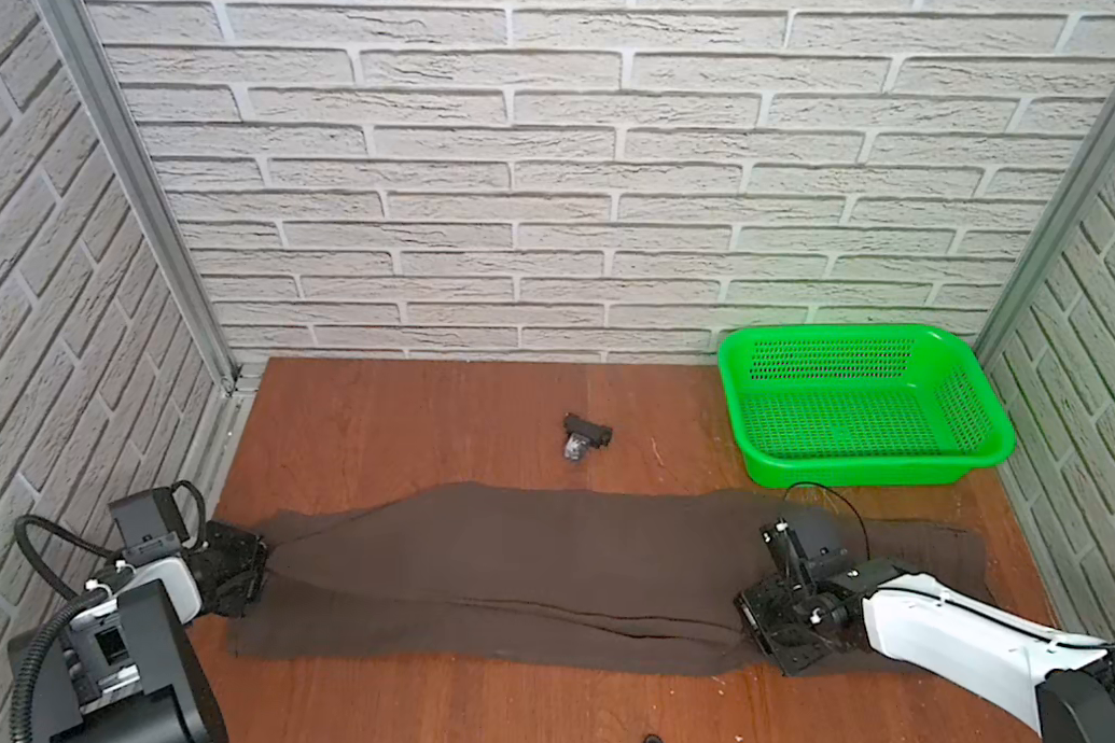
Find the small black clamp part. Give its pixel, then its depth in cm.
(580, 435), 113.9 cm
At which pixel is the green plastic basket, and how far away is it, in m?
(897, 404), 1.219 m
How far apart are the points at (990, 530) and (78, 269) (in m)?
1.200
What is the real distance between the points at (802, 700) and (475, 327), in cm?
71.7
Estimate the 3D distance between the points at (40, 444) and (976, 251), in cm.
122.3
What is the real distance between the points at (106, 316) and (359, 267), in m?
0.336
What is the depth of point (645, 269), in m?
1.144
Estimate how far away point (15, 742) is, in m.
0.422
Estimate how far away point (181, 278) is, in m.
1.101
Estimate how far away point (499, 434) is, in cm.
116.8
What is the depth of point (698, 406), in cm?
121.2
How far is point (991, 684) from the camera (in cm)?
55.1
